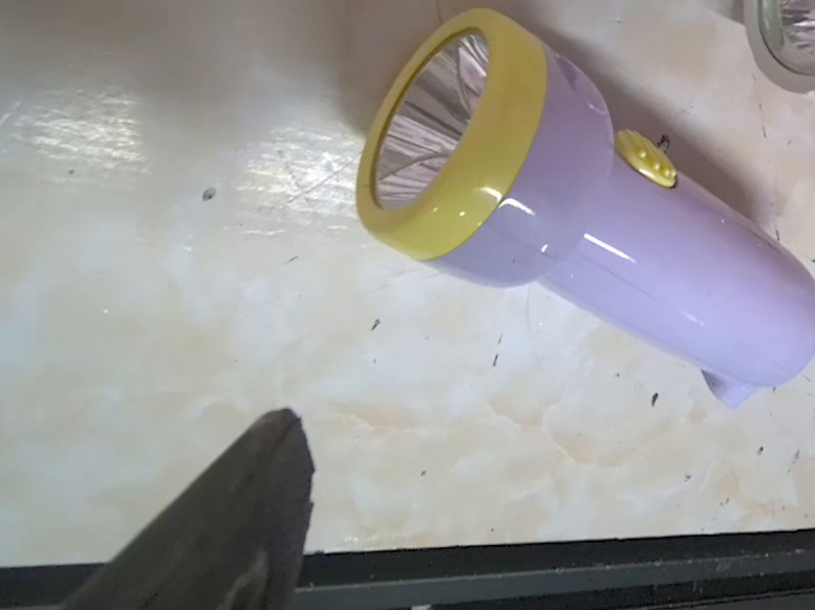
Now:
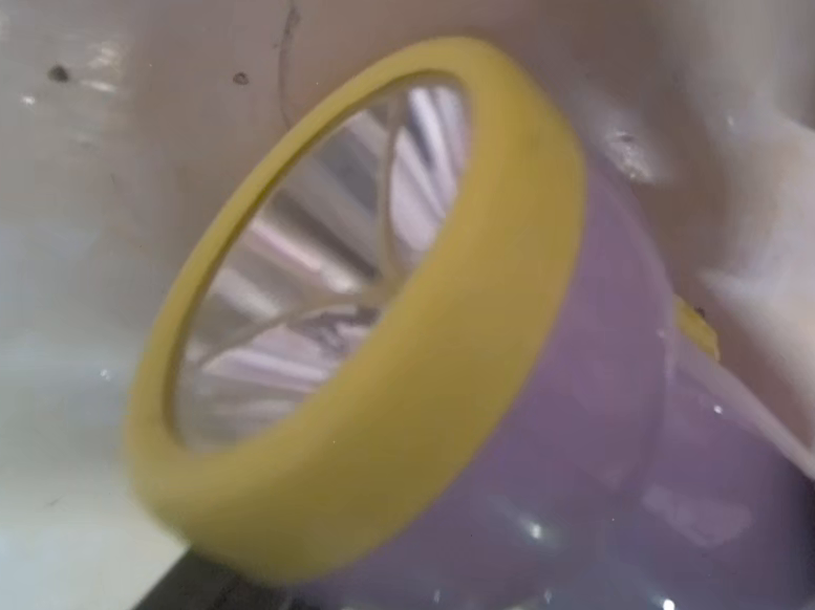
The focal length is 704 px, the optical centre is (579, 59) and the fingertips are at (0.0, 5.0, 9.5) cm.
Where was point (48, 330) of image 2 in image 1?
[303, 139]
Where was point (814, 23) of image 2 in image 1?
out of view
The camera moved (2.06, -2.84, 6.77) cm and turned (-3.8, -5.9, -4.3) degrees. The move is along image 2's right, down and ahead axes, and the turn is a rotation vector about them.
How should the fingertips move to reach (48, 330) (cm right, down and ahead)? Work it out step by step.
Match in image 1: (303, 139)
Lens distortion: small
Corrected for the turn = (303, 139) rotated by (3.8, 5.9, 4.3) degrees = (381, 73)
Parallax in x = 381 - 48 = 333 px
Pixels from centre = 381 - 579 = -198 px
Depth = (focal length · move right - pixels from centre · move ahead) / parallax = (704 · 2.06 - (-198) · 6.77) / 333 = (1450.24 - (-1340.46)) / 333 = 2790.7 / 333 = 8.4 cm
Right of the camera ≈ -6.3 cm
Down from the camera ≈ 3.0 cm
Offset = (right, down, depth) - fingertips = (-6.3, 3.0, 8.4) - (0.0, 5.0, 9.5) = (-6.3, -2.0, -1.1) cm
Between the fingers? no
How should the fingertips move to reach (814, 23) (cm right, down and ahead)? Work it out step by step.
Match in image 1: out of view, so can't triangulate
Estimated depth ≈ 9.8 cm
Right of the camera = (x - centre x) · depth / focal length = (814 - 579) · 9.8 / 704 = 3.3 cm
Down from the camera = (y - centre y) · depth / focal length = (23 - 59) · 9.8 / 704 = -0.5 cm
Offset = (right, down, depth) - fingertips = (3.3, -0.5, 9.8) - (0.0, 5.0, 9.5) = (3.3, -5.5, 0.3) cm
Between the fingers? no
